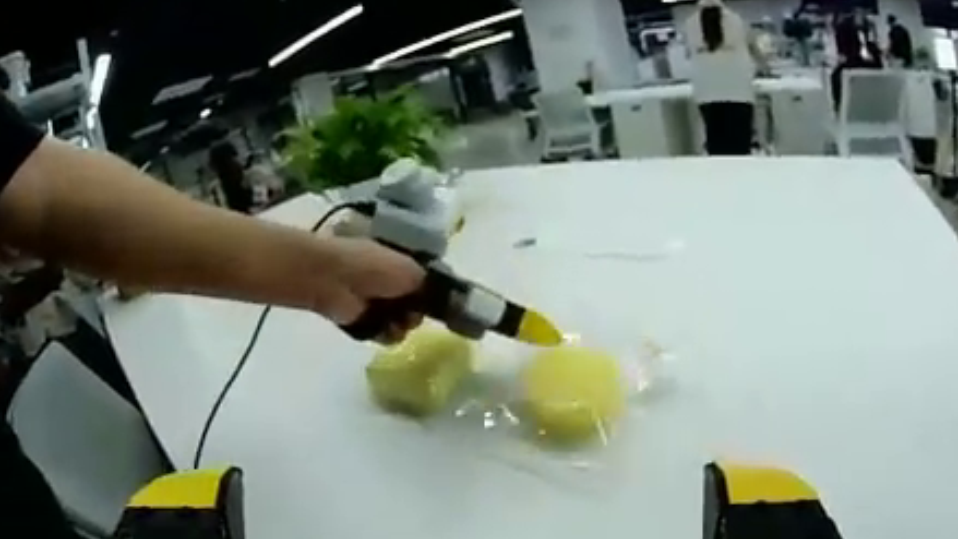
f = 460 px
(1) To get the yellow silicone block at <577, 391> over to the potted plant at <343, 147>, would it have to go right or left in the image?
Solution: left
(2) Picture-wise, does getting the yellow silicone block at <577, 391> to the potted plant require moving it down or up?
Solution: up
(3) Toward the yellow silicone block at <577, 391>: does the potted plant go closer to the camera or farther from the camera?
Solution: closer
